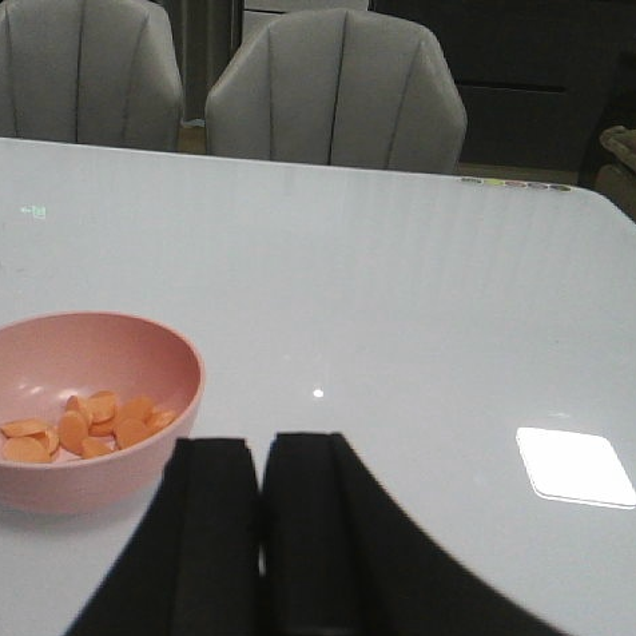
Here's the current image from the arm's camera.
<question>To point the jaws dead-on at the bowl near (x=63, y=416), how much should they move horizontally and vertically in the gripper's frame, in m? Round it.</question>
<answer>0.11 meters to the left, 0.12 meters down.</answer>
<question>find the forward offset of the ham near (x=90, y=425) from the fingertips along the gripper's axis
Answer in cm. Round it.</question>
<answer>22 centimeters.</answer>
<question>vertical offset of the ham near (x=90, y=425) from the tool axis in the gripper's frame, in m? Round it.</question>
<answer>0.12 meters down.</answer>
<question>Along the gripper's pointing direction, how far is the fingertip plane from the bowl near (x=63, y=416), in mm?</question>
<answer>225 millimeters.</answer>
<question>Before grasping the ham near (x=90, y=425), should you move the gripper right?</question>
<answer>No.</answer>
